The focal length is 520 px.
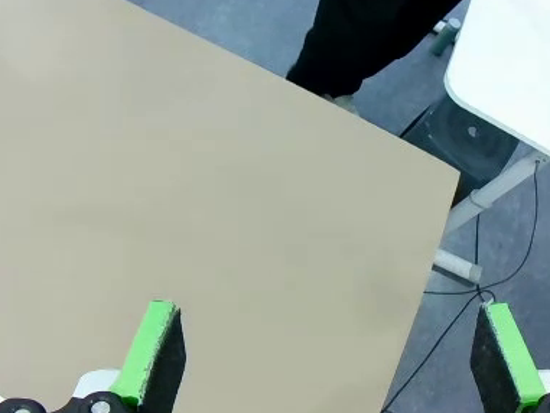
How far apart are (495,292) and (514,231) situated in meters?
0.257

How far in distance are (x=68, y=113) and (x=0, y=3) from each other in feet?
0.877

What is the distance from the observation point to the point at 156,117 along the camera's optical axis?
73.3 centimetres

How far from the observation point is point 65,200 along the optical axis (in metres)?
0.669

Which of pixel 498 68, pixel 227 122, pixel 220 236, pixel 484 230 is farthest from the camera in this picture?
pixel 484 230

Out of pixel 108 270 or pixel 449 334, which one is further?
pixel 449 334

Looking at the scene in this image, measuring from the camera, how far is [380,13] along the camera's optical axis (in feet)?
3.474

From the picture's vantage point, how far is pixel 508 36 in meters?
0.931

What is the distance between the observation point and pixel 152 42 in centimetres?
77.5

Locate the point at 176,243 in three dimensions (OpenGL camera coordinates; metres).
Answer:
(-0.129, -0.049, -0.676)

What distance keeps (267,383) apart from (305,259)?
0.568 feet

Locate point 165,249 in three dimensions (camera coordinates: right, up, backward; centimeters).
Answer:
(-14.4, -5.6, -67.3)

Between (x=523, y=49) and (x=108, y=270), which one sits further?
(x=523, y=49)

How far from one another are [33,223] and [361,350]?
465 mm

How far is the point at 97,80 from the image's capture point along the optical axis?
737 millimetres

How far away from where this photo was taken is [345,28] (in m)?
1.135

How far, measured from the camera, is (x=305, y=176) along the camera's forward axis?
29.23 inches

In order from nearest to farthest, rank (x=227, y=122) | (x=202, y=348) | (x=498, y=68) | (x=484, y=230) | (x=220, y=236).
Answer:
(x=202, y=348)
(x=220, y=236)
(x=227, y=122)
(x=498, y=68)
(x=484, y=230)

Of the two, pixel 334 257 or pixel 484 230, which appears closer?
pixel 334 257

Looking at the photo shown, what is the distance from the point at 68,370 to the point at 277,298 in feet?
0.939

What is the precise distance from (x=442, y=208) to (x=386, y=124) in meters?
1.125

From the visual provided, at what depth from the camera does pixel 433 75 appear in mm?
1970

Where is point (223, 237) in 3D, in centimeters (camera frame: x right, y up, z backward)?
(-6.9, -4.1, -69.1)
